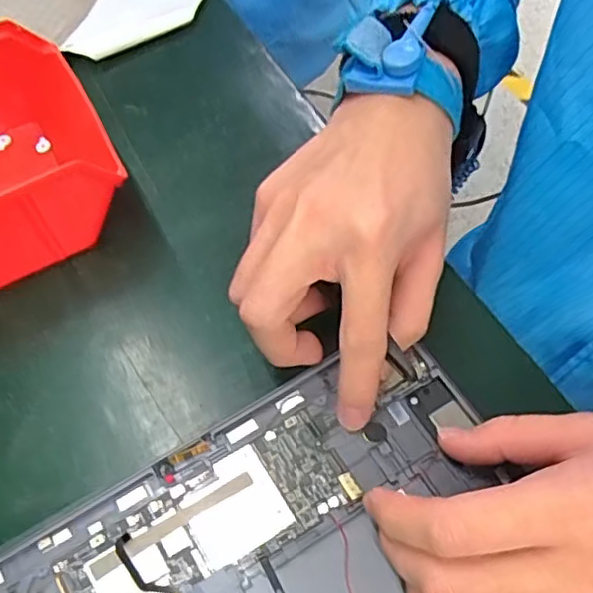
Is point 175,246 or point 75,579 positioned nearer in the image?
point 75,579

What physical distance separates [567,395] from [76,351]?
25.7cm

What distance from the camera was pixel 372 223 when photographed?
24.2 cm

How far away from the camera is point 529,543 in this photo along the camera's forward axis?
19.5 centimetres

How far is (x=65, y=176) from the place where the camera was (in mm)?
298

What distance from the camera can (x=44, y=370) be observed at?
1.028ft

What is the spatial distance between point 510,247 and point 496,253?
0.034 ft

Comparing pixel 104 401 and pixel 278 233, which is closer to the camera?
pixel 278 233

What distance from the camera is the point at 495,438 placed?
0.801 feet

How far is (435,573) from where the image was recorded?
0.666ft

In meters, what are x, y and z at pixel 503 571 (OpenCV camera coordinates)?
(0.067, 0.090, 0.196)

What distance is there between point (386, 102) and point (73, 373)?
0.200 m

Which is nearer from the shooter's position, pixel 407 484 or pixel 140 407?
pixel 407 484

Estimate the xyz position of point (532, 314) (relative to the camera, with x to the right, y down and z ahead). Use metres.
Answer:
(0.129, 0.012, 0.347)

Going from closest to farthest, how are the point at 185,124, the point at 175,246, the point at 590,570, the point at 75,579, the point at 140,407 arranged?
the point at 590,570
the point at 75,579
the point at 140,407
the point at 175,246
the point at 185,124

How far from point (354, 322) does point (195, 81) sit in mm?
249

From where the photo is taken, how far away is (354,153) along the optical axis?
10.32 inches

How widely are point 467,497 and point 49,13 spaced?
43.7cm

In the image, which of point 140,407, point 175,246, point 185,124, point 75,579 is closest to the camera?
point 75,579

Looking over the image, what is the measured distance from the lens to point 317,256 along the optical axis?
24.6 centimetres

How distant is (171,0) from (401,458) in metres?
0.361

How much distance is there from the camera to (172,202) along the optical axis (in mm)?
366

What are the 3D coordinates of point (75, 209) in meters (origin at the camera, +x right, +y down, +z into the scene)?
(-0.114, -0.043, 0.319)
